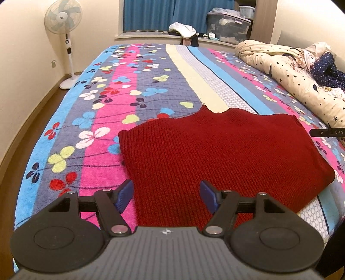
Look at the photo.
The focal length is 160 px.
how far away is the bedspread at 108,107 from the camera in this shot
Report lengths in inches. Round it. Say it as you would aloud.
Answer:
Seventeen inches.
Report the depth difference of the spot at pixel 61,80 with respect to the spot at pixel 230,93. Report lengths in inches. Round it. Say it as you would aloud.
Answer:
Forty-one inches.
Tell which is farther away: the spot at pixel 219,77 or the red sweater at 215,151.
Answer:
The spot at pixel 219,77.
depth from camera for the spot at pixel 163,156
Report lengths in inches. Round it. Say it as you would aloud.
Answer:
Eleven inches.
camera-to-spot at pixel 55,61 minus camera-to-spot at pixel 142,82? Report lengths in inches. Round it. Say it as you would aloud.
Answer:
Thirty-three inches.
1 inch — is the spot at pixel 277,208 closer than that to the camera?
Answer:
Nope.
